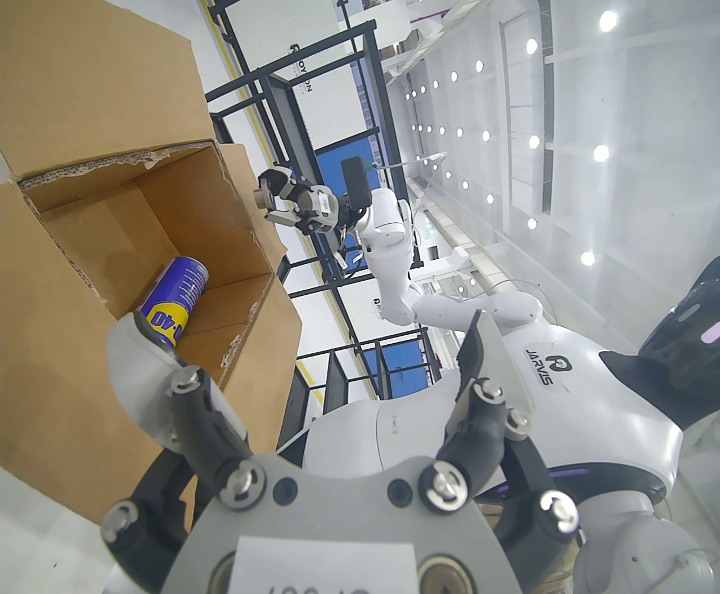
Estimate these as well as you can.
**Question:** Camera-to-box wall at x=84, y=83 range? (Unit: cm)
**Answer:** about 18.1 cm

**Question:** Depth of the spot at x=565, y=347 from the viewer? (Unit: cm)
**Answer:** about 42.4 cm

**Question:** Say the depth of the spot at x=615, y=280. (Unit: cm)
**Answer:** about 387.7 cm

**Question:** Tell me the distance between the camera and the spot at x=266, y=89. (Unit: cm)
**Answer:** about 79.4 cm

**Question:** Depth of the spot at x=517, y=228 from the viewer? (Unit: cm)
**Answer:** about 516.2 cm

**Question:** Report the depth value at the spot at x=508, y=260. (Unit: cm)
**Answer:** about 534.4 cm

